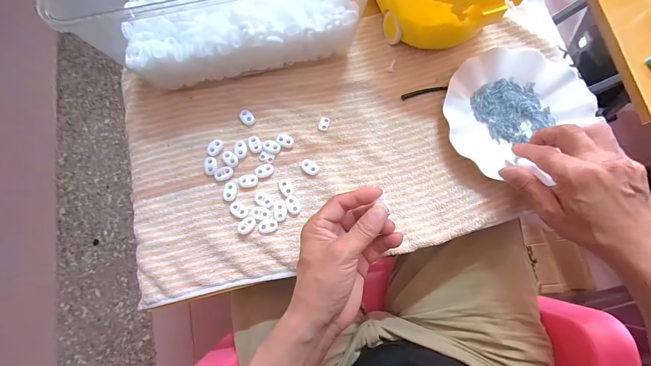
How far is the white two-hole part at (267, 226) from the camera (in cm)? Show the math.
Edges: (257, 226), (278, 225)
True span ≈ 2.4 cm
Apparent span = sqrt((278 - 257)^2 + (226 - 225)^2) = 21 px
Focal length ≈ 280 px
Distance = focal length * true span / apparent span = 280 * 2.4 / 21 = 32.0 cm
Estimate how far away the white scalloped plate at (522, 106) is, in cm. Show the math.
Edges: (444, 116), (602, 117)
True span ≈ 20.2 cm
Apparent span = sqrt((602 - 444)^2 + (117 - 116)^2) = 158 px
Distance = focal length * true span / apparent span = 280 * 20.2 / 158 = 35.8 cm
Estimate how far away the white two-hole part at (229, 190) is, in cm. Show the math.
Edges: (230, 181), (230, 201)
True span ≈ 2.5 cm
Apparent span = 201 - 181 = 20 px
Distance = focal length * true span / apparent span = 280 * 2.5 / 20 = 35.0 cm
